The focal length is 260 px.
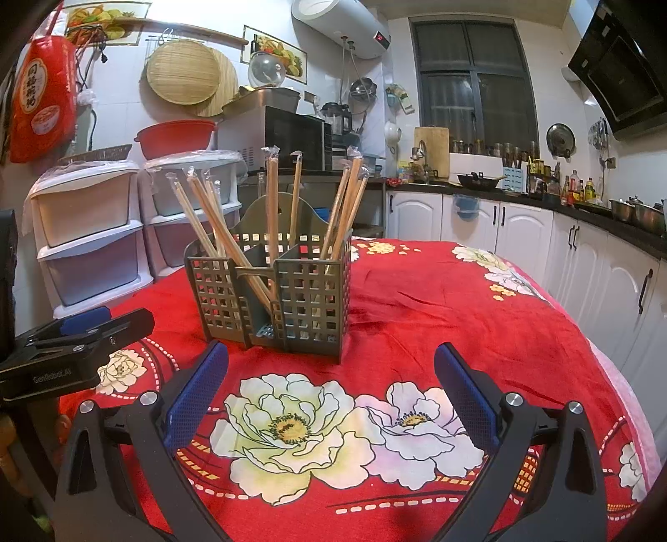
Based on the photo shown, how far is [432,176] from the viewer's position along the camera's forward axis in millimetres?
1987

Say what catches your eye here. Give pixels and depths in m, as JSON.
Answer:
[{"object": "tablecloth", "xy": [437, 300], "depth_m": 0.341}]

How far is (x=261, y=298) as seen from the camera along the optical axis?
10.02 inches

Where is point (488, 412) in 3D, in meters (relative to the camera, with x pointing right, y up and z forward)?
(0.050, -0.044, 0.061)

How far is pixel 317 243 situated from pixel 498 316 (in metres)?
0.25

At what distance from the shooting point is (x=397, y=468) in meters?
0.13

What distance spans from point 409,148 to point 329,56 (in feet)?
3.59

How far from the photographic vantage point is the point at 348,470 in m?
0.13

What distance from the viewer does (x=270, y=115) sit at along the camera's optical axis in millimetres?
811

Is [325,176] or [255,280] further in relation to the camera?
[325,176]

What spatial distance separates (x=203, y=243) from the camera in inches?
10.47

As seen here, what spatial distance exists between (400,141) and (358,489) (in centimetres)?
246.1

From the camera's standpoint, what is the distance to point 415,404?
0.19 meters

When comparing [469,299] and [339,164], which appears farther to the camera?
[339,164]

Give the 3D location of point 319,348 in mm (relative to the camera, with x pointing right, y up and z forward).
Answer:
(-11, -76, 256)

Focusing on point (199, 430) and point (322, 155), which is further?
point (322, 155)

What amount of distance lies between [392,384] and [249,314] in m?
0.16

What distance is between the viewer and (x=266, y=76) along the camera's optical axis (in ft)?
3.45
